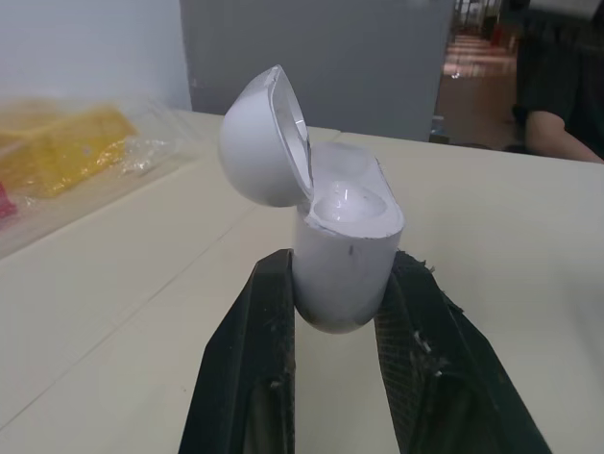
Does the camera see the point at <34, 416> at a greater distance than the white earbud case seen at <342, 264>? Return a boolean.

true

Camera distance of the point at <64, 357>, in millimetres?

236 millimetres, roughly.

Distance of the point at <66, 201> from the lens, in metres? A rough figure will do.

It's roughly 0.41 metres from the lens.

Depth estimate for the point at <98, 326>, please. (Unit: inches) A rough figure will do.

It's roughly 10 inches from the lens.

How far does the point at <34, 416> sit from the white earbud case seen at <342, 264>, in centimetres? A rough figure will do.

It's about 22 centimetres.

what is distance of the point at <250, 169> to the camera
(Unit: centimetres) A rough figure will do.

I'd estimate 7 centimetres.

